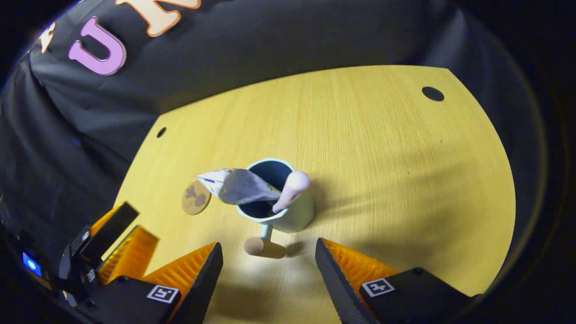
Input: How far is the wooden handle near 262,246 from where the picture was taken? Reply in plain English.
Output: The range from the camera to the wooden handle near 262,246 is 0.155 m.
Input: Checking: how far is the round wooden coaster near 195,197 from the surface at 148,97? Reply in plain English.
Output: Going straight from the round wooden coaster near 195,197 to the surface at 148,97 covers 0.465 m.
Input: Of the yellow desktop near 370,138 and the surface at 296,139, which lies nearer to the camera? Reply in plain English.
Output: In the depth comparison of the yellow desktop near 370,138 and the surface at 296,139, the closer one is the yellow desktop near 370,138.
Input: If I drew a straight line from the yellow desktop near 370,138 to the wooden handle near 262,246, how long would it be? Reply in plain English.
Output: The wooden handle near 262,246 lies at a distance from the yellow desktop near 370,138 of about 0.259 m.
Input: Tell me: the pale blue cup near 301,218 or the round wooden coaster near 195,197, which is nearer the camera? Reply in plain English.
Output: Out of the pale blue cup near 301,218 and the round wooden coaster near 195,197, closest to the camera is the pale blue cup.
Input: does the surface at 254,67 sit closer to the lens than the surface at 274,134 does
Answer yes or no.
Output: no
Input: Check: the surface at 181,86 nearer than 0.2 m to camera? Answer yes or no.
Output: no
